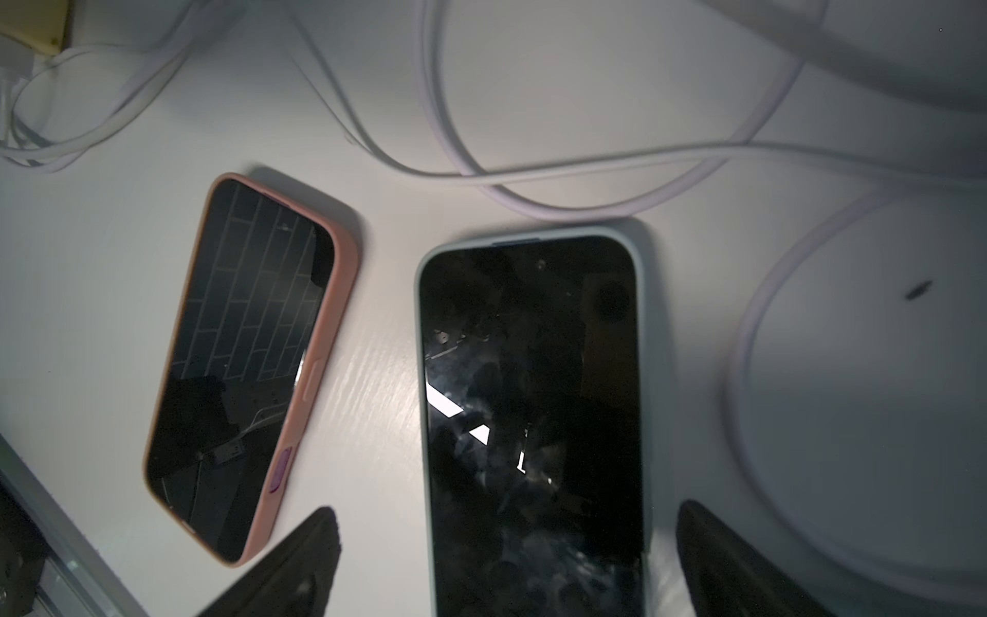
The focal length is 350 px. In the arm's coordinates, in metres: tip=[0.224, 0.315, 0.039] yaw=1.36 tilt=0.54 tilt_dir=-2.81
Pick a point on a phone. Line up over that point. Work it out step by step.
Phone: pixel (272, 271)
Where the gripper would land: (516, 488)
Error right in the picture ≈ -0.099 m
Error up in the picture ≈ 0.068 m
Picture right, in the arm's axes = (cos(yaw), sin(yaw)) = (cos(1.36), sin(1.36)) = (0.209, 0.978)
Picture up, in the arm's axes = (-sin(yaw), cos(yaw)) = (-0.978, 0.209)
Move = error right × picture right + error up × picture up = -0.099 × (0.209, 0.978) + 0.068 × (-0.978, 0.209) = (-0.087, -0.083) m
Target = tip + move = (0.224, 0.315) + (-0.087, -0.083) = (0.137, 0.232) m
Length of the move = √((-0.087)² + (-0.083)²) = 0.120 m
Lined up already (within 0.02 m)? 0.120 ≥ 0.02, so no
